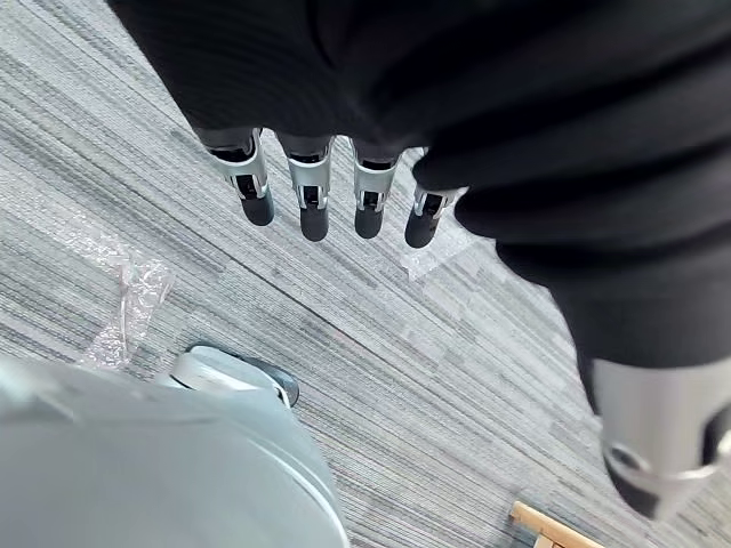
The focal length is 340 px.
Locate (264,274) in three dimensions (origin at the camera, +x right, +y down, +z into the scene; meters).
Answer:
(-0.174, -0.018, 0.549)

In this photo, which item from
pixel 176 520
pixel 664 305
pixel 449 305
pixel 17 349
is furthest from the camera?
pixel 449 305

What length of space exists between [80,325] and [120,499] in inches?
17.59

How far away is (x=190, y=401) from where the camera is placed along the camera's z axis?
21.0 centimetres

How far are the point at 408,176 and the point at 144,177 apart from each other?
44.1cm

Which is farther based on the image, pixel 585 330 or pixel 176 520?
pixel 176 520

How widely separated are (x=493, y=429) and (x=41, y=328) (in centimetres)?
78.7

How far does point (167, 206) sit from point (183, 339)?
0.195 metres

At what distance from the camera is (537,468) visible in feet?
2.571

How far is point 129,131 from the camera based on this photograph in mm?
483

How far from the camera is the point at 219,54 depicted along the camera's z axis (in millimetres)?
64

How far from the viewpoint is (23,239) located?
17.00 inches

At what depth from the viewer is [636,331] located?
6.7 cm

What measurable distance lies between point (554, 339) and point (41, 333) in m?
0.948

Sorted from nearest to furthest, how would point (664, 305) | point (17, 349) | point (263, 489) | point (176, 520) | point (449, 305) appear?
point (664, 305), point (176, 520), point (263, 489), point (17, 349), point (449, 305)

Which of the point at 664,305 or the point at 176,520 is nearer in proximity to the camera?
the point at 664,305

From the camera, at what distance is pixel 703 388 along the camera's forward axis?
0.067 metres

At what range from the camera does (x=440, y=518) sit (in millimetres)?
668

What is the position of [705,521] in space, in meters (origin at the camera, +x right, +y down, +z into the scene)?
(1.114, 0.788, 1.113)

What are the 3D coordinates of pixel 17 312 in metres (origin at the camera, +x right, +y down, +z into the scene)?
(-0.443, 0.033, 0.424)

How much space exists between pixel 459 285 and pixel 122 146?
2.010 ft

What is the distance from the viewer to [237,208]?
21.17 inches

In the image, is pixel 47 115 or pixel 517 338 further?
pixel 517 338
